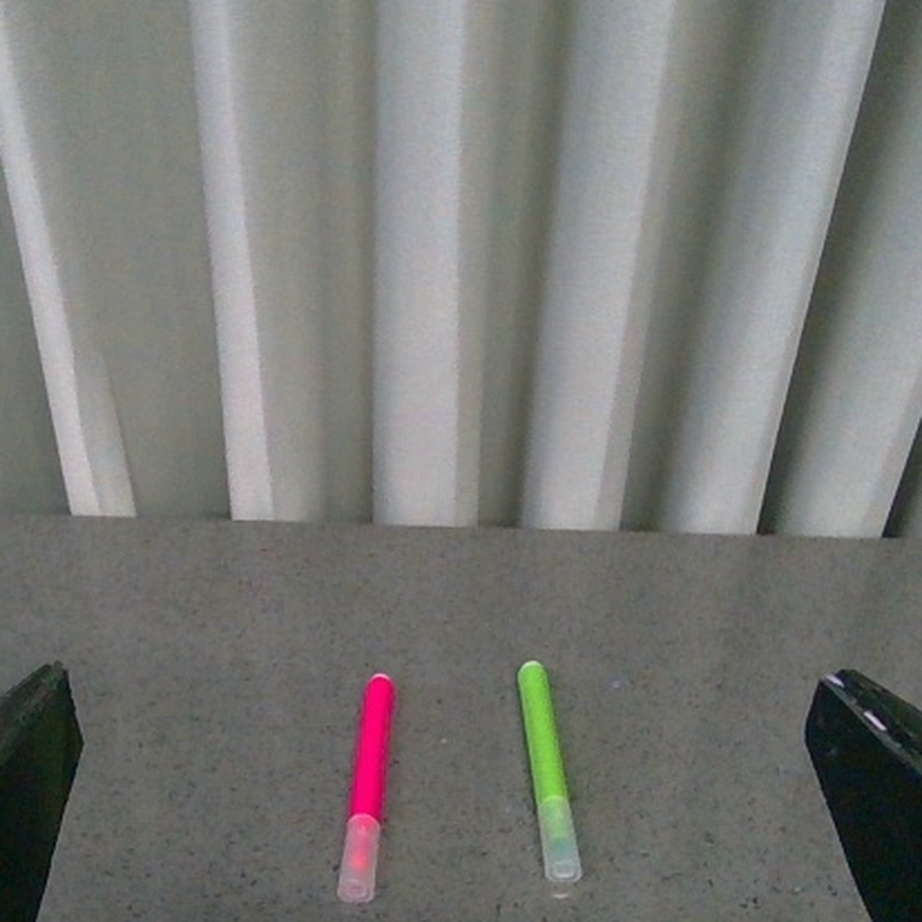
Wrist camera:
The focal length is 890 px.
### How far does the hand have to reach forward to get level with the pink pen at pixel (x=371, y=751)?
Roughly 24.0 cm.

